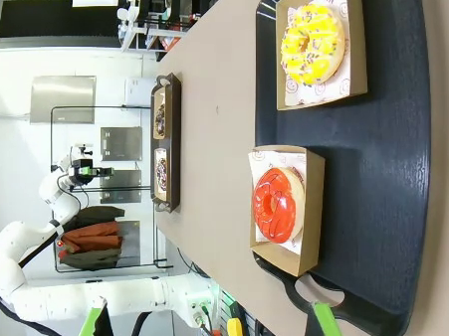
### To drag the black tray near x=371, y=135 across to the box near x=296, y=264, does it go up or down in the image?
Down

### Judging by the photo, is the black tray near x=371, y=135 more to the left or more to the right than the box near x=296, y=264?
Right

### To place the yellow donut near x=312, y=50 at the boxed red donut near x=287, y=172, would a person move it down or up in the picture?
Down

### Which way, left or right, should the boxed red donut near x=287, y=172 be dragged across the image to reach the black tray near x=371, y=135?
Right

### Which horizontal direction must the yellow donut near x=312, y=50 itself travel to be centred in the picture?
Left

